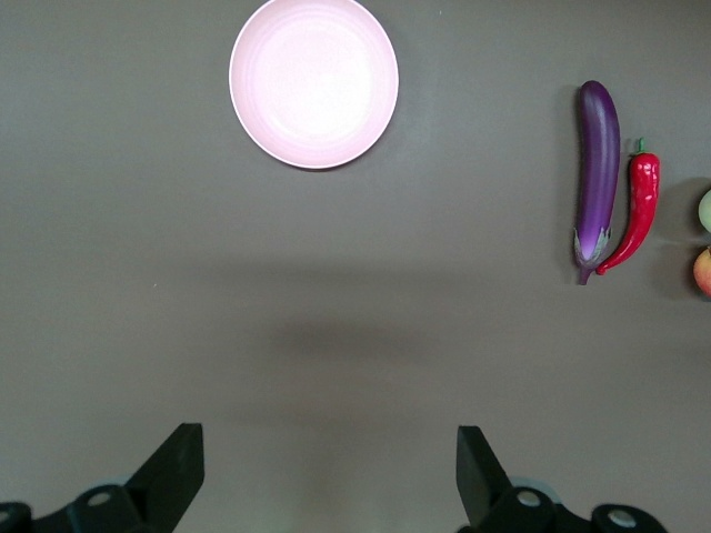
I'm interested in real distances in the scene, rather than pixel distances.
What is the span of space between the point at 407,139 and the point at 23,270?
53.3cm

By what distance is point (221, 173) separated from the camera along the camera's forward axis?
0.544 meters

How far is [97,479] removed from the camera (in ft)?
2.077

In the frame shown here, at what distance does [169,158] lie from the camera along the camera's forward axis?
0.540 m

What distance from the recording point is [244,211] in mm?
554

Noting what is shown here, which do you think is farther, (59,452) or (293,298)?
(59,452)

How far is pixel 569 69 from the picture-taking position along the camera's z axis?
0.523m

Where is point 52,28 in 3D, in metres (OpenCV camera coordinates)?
(-0.364, -0.289, 0.508)

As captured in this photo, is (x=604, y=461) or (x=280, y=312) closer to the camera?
(x=280, y=312)

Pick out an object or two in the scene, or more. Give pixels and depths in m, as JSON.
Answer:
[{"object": "pink plate", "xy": [314, 82], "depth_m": 0.516}]

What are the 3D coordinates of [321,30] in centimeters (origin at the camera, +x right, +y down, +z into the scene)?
(-4.4, -28.3, 50.3)

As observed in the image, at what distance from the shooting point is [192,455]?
14.2cm

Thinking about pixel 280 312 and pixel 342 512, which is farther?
pixel 342 512

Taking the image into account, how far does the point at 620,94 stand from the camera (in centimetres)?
52.9

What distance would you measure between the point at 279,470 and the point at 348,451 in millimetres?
106

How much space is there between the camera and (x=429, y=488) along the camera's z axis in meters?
0.638

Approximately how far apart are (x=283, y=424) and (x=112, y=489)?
1.758ft

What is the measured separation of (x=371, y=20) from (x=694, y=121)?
42.2cm
